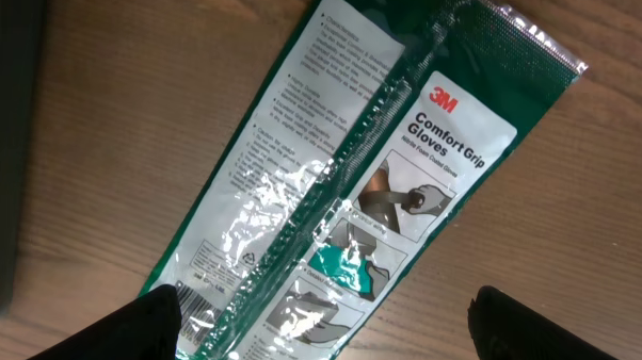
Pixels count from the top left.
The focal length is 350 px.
Viewing this photo the right way up, on which side of the barcode does the package appear: right or left?
[A] right
[B] left
Answer: [A] right
From the camera's view, which of right or left makes the statement 'the barcode lies to the ___ of the package' untrue?
[A] left
[B] right
Answer: [B] right
